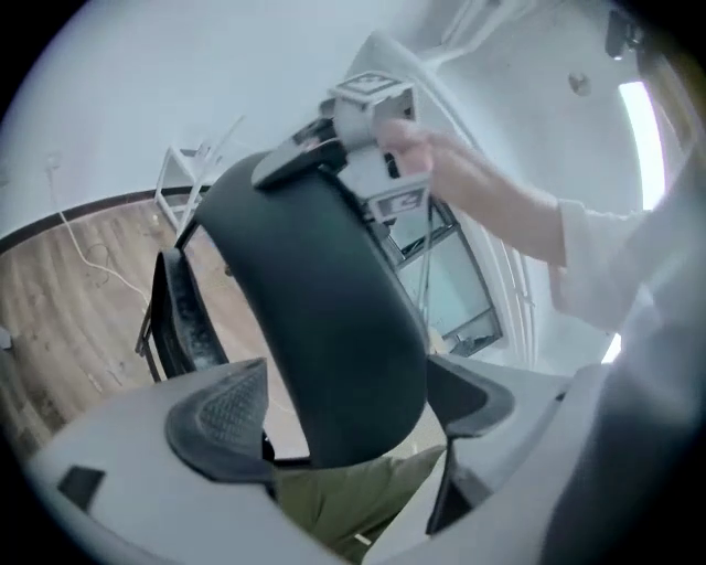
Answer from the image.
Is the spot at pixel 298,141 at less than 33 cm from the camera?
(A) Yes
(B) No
(A) Yes
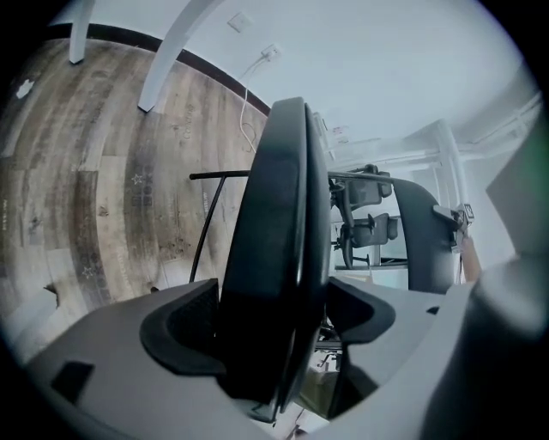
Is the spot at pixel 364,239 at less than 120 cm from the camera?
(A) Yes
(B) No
(B) No
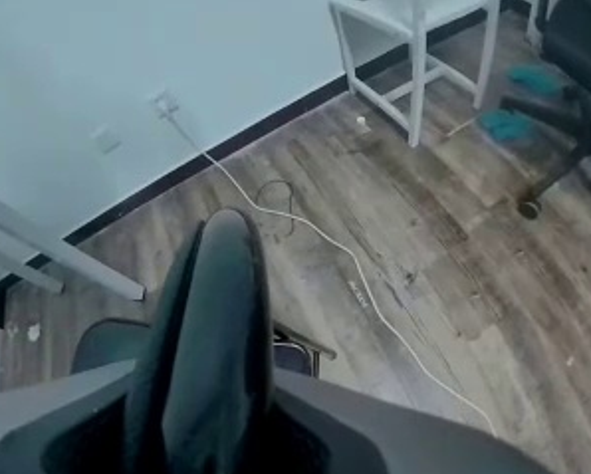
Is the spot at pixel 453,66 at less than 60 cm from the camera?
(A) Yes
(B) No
(B) No
